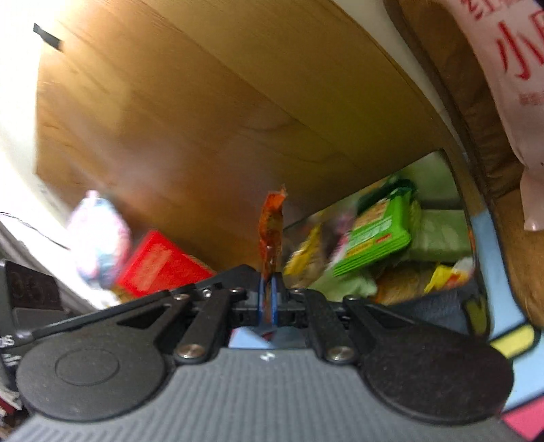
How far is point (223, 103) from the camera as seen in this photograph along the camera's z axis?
0.694ft

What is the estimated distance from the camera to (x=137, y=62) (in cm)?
20.2

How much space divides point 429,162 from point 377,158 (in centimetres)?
5.4

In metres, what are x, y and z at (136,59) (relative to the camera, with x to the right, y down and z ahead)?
(-0.134, -0.164, 0.200)

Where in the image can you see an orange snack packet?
(271,232)

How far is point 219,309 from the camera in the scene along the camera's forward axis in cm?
7.9

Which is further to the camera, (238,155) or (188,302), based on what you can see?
(238,155)

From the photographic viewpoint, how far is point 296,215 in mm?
300

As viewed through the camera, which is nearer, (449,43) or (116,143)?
(449,43)

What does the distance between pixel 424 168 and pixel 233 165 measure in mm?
189

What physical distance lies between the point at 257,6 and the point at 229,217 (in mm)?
257

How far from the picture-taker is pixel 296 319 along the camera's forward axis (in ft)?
0.30

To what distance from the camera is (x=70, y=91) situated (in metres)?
0.26

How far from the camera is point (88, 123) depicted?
0.30 meters

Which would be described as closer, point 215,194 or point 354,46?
point 354,46

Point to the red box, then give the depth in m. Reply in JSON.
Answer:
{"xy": [163, 265], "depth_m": 0.342}

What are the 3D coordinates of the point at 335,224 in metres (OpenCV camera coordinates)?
(0.065, 0.006, 0.230)

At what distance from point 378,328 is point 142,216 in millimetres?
435

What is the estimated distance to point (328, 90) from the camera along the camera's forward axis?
0.579 ft
